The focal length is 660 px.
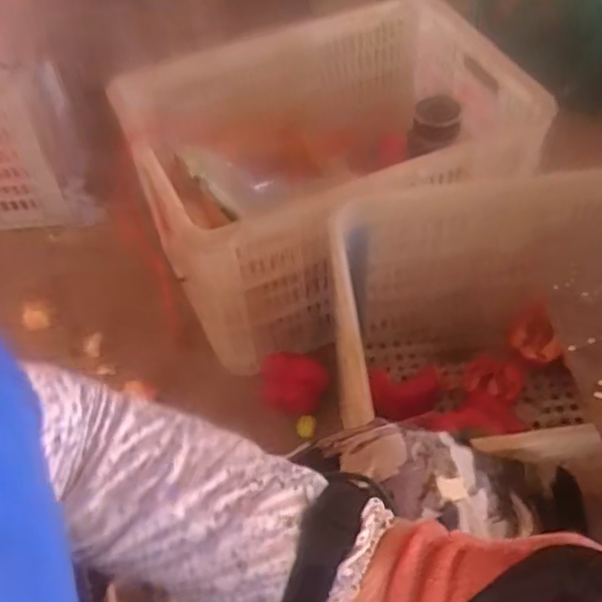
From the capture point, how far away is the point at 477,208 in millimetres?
856

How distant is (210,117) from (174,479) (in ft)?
2.546

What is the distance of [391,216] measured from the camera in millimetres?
850

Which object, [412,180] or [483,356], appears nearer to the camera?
[412,180]

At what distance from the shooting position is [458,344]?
967 mm

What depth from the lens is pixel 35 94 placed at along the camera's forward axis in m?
1.148

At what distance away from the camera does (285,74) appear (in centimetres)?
107.8

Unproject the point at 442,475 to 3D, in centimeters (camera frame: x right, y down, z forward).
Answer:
(10.1, 12.4, 45.9)

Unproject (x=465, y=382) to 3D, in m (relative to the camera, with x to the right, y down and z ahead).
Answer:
(0.242, 0.119, 0.952)

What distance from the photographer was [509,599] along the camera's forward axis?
0.268 meters

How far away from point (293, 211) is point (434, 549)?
0.537 m

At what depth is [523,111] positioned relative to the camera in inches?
37.50

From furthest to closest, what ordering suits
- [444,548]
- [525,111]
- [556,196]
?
[525,111] → [556,196] → [444,548]

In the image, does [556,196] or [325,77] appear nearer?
[556,196]

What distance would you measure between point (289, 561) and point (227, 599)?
0.132 ft

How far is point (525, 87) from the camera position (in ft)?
3.141

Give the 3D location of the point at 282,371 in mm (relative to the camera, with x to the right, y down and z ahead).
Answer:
(-26, 105, 981)

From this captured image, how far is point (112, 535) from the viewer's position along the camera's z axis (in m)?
0.322

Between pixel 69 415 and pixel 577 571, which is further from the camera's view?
pixel 69 415

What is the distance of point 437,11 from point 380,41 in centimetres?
10.7

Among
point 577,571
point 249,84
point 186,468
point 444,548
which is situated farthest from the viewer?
point 249,84

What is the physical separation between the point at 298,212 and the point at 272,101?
370 millimetres

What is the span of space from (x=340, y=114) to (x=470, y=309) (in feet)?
1.361
